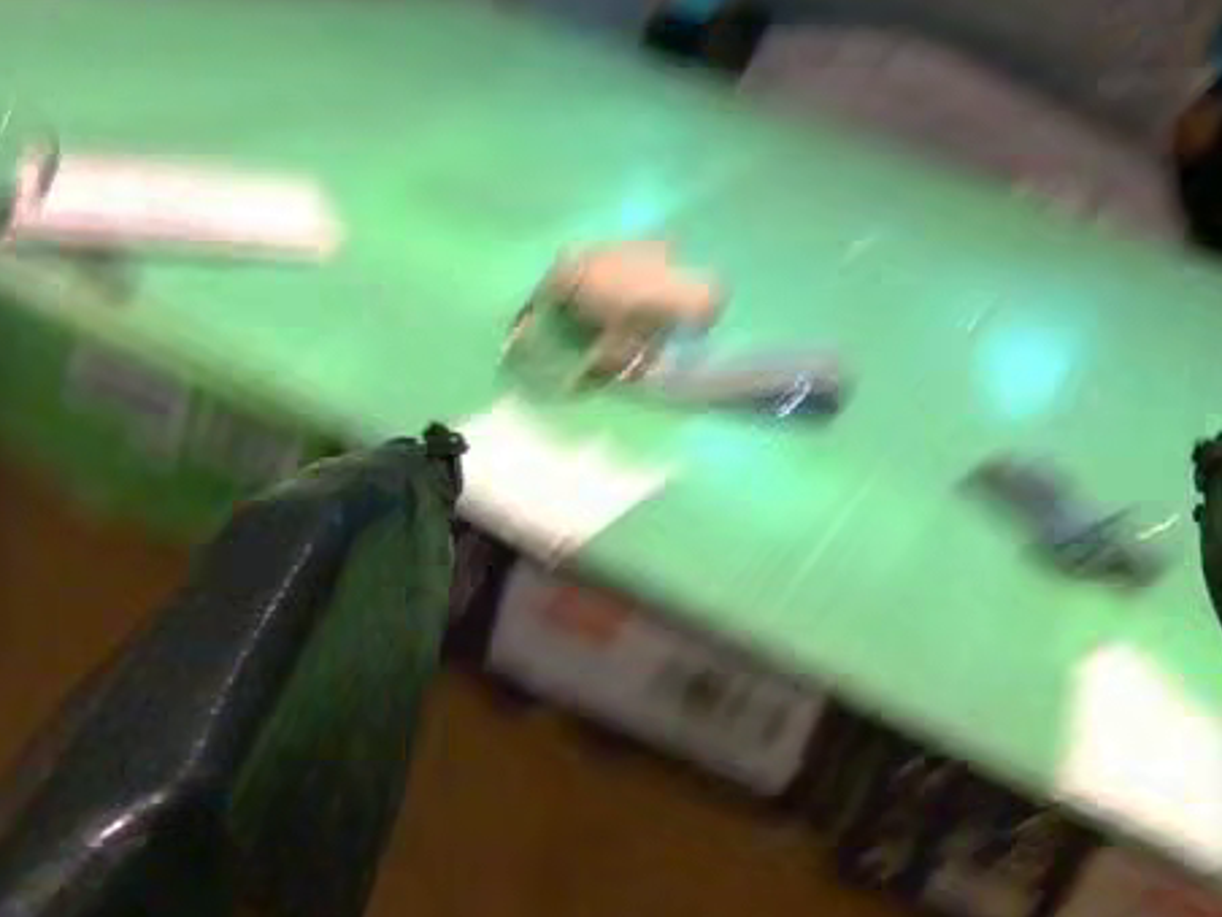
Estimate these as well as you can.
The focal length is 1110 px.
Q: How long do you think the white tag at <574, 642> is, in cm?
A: 7.9 centimetres
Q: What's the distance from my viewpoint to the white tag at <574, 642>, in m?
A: 0.261 metres
